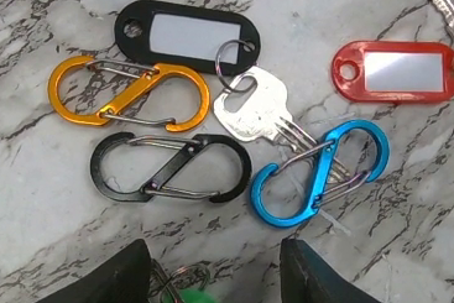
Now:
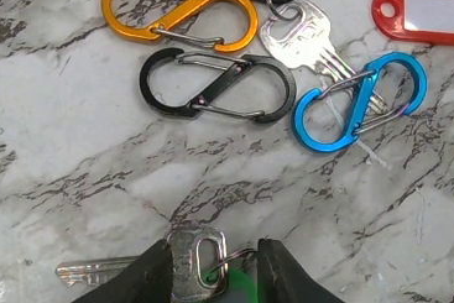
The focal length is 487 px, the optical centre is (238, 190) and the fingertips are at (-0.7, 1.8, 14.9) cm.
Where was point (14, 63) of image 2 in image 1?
out of view
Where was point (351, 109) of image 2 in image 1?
[312, 179]
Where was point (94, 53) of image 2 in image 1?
[45, 141]
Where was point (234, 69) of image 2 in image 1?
[187, 150]
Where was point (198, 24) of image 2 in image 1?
[150, 102]
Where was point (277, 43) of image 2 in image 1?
[232, 117]
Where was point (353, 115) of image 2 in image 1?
[314, 186]
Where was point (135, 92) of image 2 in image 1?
[87, 178]
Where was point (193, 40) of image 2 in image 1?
[144, 122]
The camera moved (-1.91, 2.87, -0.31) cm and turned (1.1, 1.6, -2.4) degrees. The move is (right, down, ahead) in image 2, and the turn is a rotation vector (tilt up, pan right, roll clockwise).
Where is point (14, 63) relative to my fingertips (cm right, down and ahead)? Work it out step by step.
In image 1: out of view, so can't triangulate
Depth by eye ≈ 15.2 cm
Right of the camera = (x - centre x) × depth / focal length = (14 - 238) × 15.2 / 487 = -7.0 cm
Down from the camera = (y - centre y) × depth / focal length = (63 - 190) × 15.2 / 487 = -4.0 cm
Offset = (right, down, depth) - fingertips = (-7.0, -4.0, 15.2) - (-0.7, 1.8, 14.9) = (-6.3, -5.8, 0.3) cm
Would closing now pinch that exact spot? no
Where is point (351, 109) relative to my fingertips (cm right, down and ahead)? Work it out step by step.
In image 1: (312, 179)
Lens distortion: small
With the camera's turn undone = (312, 179) rotated by (-1.1, -1.6, 2.4) degrees = (298, 191)
Shift in y = 191 - 109 = 82 px
Pixels from centre = 191 - 190 = 1 px
Depth = (focal length × move down - pixels from centre × move ahead) / shift = (487 × 2.87 - 1 × (-0.31)) / 82 = (1397.69 - (-0.31)) / 82 = 1398 / 82 = 17.0 cm
Right of the camera = (x - centre x) × depth / focal length = (351 - 238) × 17.0 / 487 = 3.9 cm
Down from the camera = (y - centre y) × depth / focal length = (109 - 190) × 17.0 / 487 = -2.8 cm
Offset = (right, down, depth) - fingertips = (3.9, -2.8, 17.0) - (-0.7, 1.8, 14.9) = (4.6, -4.6, 2.1) cm
Would closing now pinch that exact spot? no
